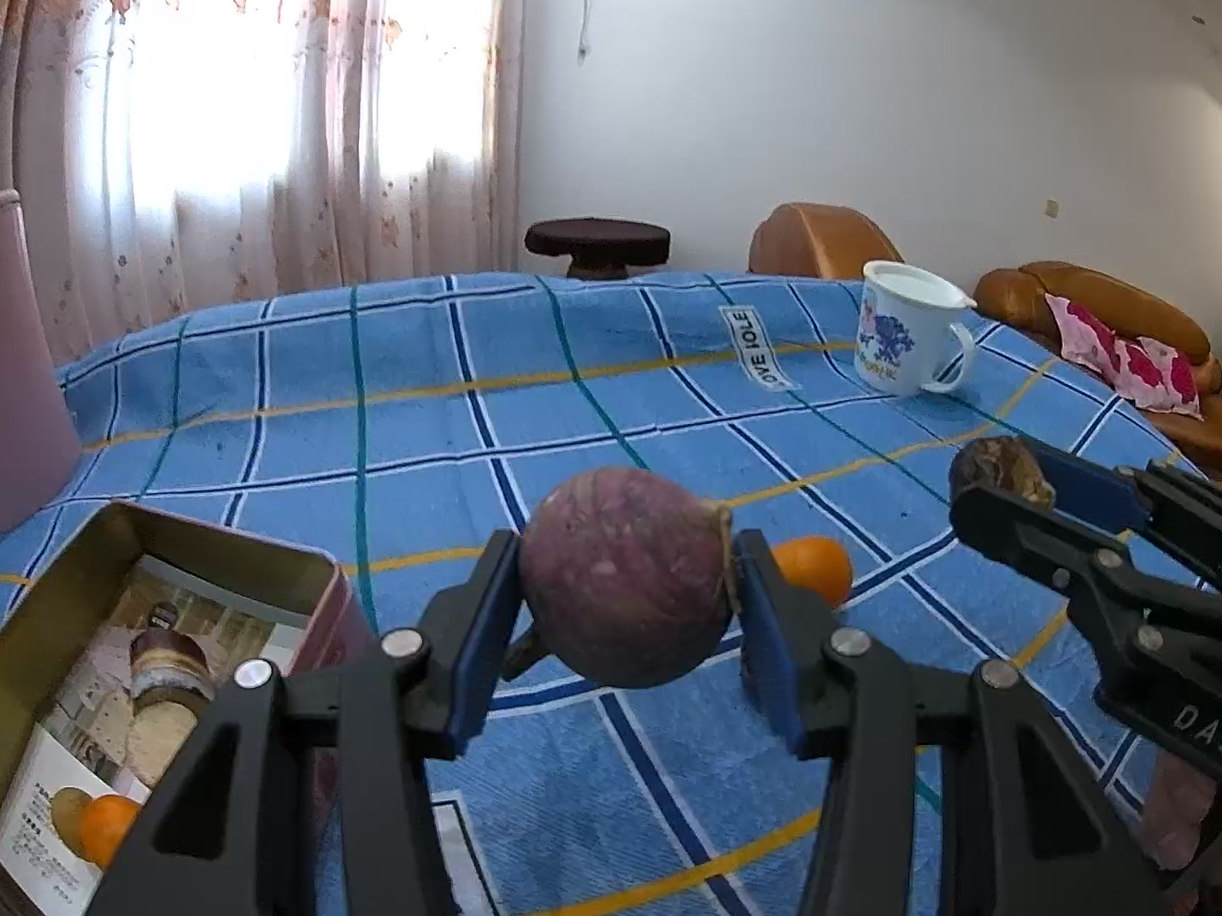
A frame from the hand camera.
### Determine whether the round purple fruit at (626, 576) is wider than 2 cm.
yes

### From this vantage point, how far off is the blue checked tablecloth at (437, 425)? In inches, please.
The blue checked tablecloth at (437, 425) has a depth from the camera of 12.3 in.

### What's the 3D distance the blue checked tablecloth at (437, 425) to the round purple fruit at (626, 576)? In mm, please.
A straight line from the blue checked tablecloth at (437, 425) to the round purple fruit at (626, 576) would be 251 mm long.

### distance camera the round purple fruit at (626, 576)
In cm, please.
Measured from the camera, the round purple fruit at (626, 576) is 9.2 cm away.

